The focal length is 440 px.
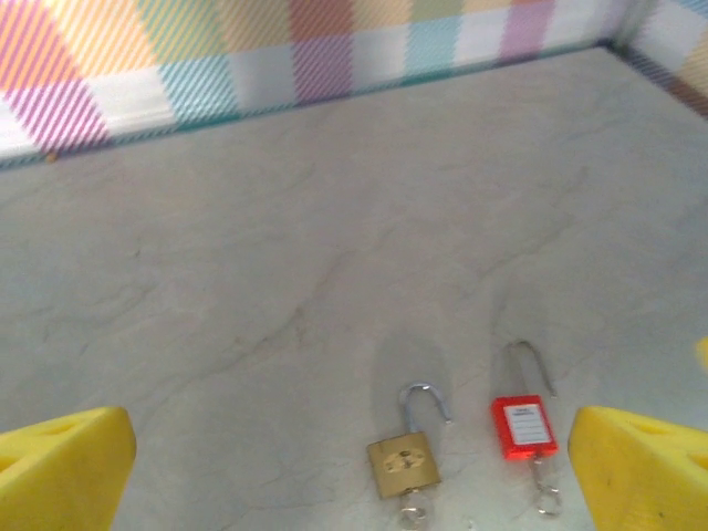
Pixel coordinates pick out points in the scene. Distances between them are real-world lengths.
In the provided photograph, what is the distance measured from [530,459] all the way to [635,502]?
30.8 cm

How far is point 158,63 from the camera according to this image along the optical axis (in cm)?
53.9

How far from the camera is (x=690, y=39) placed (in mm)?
693

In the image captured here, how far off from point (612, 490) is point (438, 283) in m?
0.370

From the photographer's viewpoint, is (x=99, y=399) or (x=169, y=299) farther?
(x=169, y=299)

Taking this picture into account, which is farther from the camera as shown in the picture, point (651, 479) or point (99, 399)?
point (99, 399)

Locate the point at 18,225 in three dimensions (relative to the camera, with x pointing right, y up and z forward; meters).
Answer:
(-0.370, 0.047, 0.482)

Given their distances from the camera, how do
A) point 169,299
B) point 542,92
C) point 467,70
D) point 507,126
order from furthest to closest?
point 467,70
point 542,92
point 507,126
point 169,299

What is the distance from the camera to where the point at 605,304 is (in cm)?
43.5

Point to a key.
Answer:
[410, 513]

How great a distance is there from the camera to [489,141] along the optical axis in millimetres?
588

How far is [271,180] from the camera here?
1.748ft

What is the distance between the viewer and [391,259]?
463 mm

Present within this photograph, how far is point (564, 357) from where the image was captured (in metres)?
0.400

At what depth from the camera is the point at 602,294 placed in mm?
442

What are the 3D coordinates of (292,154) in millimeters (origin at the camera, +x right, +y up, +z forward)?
(-71, 146, 563)

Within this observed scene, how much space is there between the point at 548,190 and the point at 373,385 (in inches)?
13.17

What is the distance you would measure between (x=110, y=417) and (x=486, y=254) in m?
0.434
